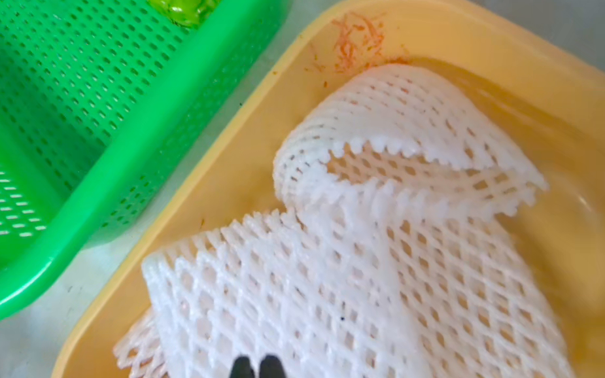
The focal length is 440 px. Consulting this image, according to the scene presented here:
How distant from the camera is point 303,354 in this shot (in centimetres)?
17.1

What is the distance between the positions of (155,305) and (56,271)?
0.129 ft

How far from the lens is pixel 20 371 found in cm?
25.6

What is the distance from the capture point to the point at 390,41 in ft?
0.679

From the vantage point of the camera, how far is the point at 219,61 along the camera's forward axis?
0.524 feet

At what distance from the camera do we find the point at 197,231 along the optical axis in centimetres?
20.6

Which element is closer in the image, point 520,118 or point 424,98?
point 424,98

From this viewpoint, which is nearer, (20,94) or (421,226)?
(421,226)

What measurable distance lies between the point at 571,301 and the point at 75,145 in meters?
0.273

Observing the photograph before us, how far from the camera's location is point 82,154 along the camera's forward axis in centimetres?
26.6

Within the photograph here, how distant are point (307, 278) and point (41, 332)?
18.9cm

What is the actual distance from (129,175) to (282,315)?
7.5cm

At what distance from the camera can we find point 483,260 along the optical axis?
196 mm

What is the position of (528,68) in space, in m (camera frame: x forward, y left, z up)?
(0.175, -0.084, 0.044)

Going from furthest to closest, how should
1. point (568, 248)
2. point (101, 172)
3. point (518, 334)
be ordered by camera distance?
point (568, 248) → point (518, 334) → point (101, 172)

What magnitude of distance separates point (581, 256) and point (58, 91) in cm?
30.4

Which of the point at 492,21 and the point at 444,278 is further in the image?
the point at 444,278

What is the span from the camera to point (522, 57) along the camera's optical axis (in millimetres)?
172

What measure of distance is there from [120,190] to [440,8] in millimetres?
142

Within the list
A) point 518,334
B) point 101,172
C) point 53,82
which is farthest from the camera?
point 53,82

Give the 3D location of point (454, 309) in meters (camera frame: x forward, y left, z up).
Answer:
(0.194, -0.060, -0.044)

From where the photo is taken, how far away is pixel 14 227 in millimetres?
223

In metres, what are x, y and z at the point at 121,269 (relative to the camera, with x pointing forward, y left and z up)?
(0.183, 0.078, -0.031)
